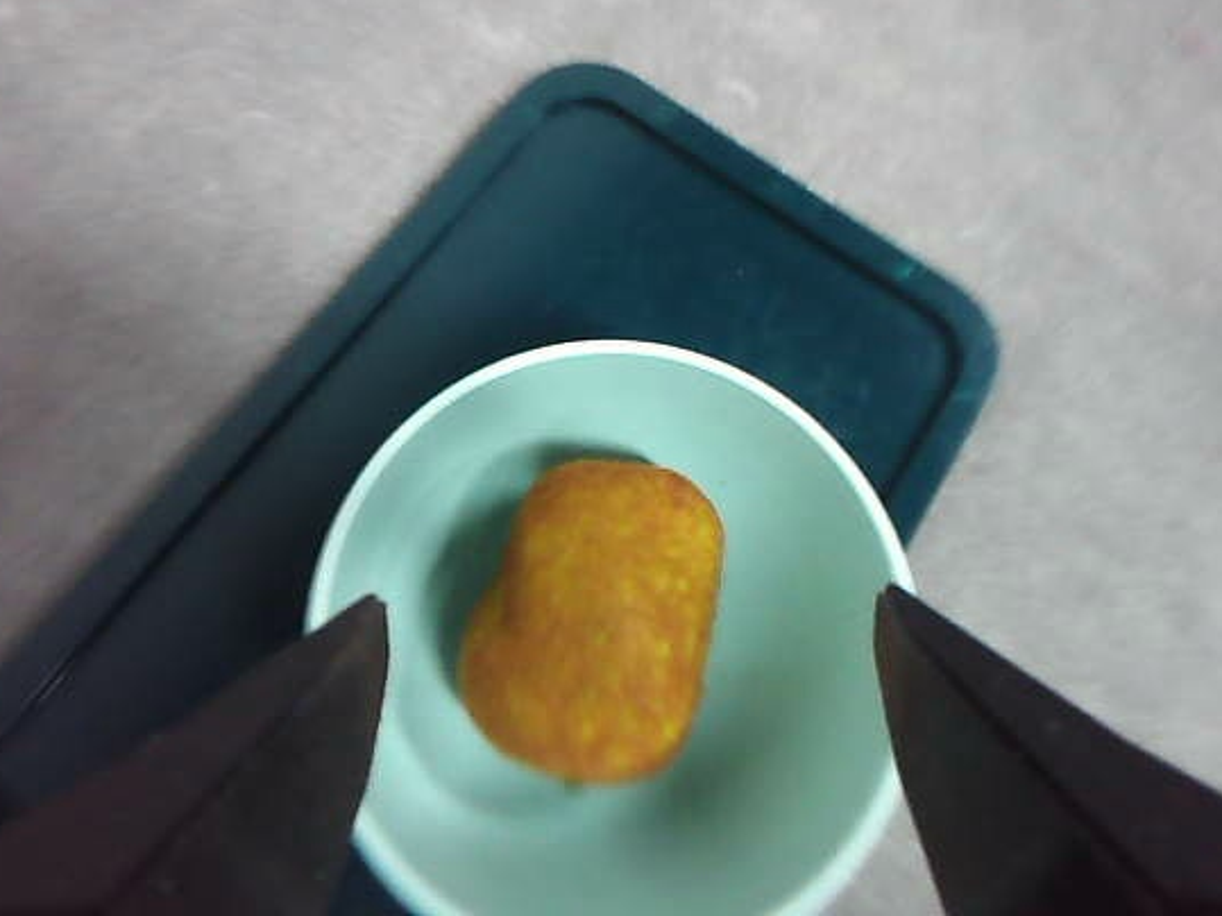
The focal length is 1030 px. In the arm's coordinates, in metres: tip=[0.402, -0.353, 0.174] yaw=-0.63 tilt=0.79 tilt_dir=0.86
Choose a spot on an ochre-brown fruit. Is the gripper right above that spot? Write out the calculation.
Ochre-brown fruit: at (592, 617)
Where the gripper would land: (609, 710)
Gap right in the picture ≈ -0.004 m
Gap up in the picture ≈ 0.018 m
Picture right, in the arm's axes = (cos(yaw), sin(yaw)) = (cos(-0.63), sin(-0.63)) = (0.808, -0.589)
Picture up, in the arm's axes = (-sin(yaw), cos(yaw)) = (0.589, 0.808)
Move = gap right * picture right + gap up * picture up = -0.004 * (0.808, -0.589) + 0.018 * (0.589, 0.808) = (0.007, 0.017) m
Target = tip + move = (0.402, -0.353) + (0.007, 0.017) = (0.409, -0.336) m
Length of the move = sqrt(0.007^2 + 0.017^2) = 0.018 m
Lined up (within 0.02 m)? 0.018 < 0.02, so yes
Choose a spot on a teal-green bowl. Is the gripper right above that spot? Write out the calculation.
Teal-green bowl: at (812, 579)
Where the gripper would land: (609, 710)
Gap right in the picture ≈ 0.047 m
Gap up in the picture ≈ 0.031 m
Picture right, in the arm's axes = (cos(yaw), sin(yaw)) = (cos(-0.63), sin(-0.63)) = (0.808, -0.589)
Picture up, in the arm's axes = (-sin(yaw), cos(yaw)) = (0.589, 0.808)
Move = gap right * picture right + gap up * picture up = 0.047 * (0.808, -0.589) + 0.031 * (0.589, 0.808) = (0.056, -0.003) m
Target = tip + move = (0.402, -0.353) + (0.056, -0.003) = (0.458, -0.356) m
Length of the move = sqrt(0.056^2 + (-0.003)^2) = 0.056 m
Lined up (within 0.02 m)? 0.056 >= 0.02, so no
